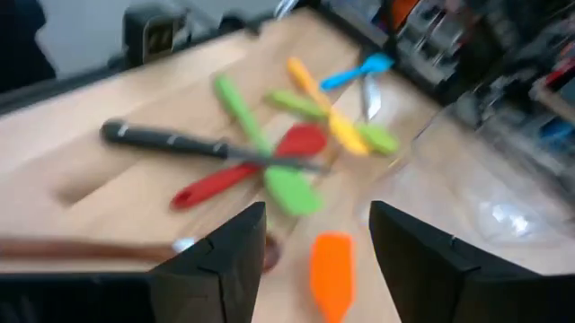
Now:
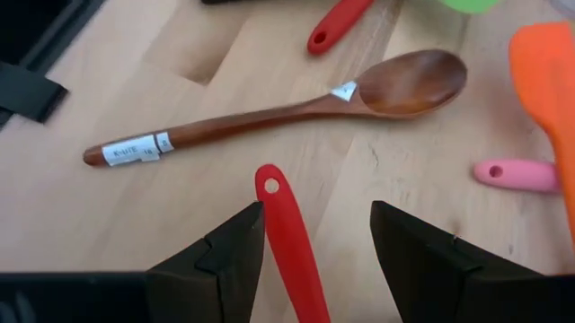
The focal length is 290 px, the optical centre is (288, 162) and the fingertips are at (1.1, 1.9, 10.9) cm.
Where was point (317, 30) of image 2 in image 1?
[184, 190]
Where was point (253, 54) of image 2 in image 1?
[126, 193]
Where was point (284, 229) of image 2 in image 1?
out of view
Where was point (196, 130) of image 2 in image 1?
[27, 245]
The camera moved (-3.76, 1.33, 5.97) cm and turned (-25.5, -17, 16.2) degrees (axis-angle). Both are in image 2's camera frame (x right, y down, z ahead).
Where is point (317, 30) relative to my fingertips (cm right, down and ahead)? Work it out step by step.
Match in image 1: (184, 190)
Lens distortion: small
Corrected for the turn = (184, 190) rotated by (25.5, 17, -16.2) degrees = (265, 76)
Disparity in x = 265 − 317 = -52 px
Pixels from centre = 265 − 288 = -23 px
Depth = (focal length × move right − pixels from centre × move ahead) ÷ disparity = (290 × (-3.76) − (-23) × 5.97) ÷ (-52) = (-1090.4 − (-137.31)) ÷ (-52) = -953.09 ÷ (-52) = 18.3 cm
Right of the camera = (x − centre x) × depth ÷ focal length = (317 − 288) × 18.3 ÷ 290 = 1.8 cm
Down from the camera = (y − centre y) × depth ÷ focal length = (30 − 162) × 18.3 ÷ 290 = -8.3 cm
Offset = (right, down, depth) − fingertips = (1.8, -8.3, 18.3) − (1.1, 1.9, 10.9) = (0.7, -10.2, 7.4) cm
Between the fingers? no
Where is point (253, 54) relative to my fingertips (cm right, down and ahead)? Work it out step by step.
Match in image 1: (126, 193)
Lens distortion: small
Corrected for the turn = (126, 193) rotated by (25.5, 17, -16.2) degrees = (219, 95)
Disparity in y = 95 − 54 = 41 px
Pixels from centre = 95 − 162 = -67 px
Depth = (focal length × move down − pixels from centre × move ahead) ÷ disparity = (290 × 1.33 − (-67) × 5.97) ÷ 41 = (385.7 − (-399.99)) ÷ 41 = 785.69 ÷ 41 = 19.2 cm
Right of the camera = (x − centre x) × depth ÷ focal length = (253 − 288) × 19.2 ÷ 290 = -2.3 cm
Down from the camera = (y − centre y) × depth ÷ focal length = (54 − 162) × 19.2 ÷ 290 = -7.2 cm
Offset = (right, down, depth) − fingertips = (-2.3, -7.2, 19.2) − (1.1, 1.9, 10.9) = (-3.4, -9.1, 8.3) cm
Between the fingers? no
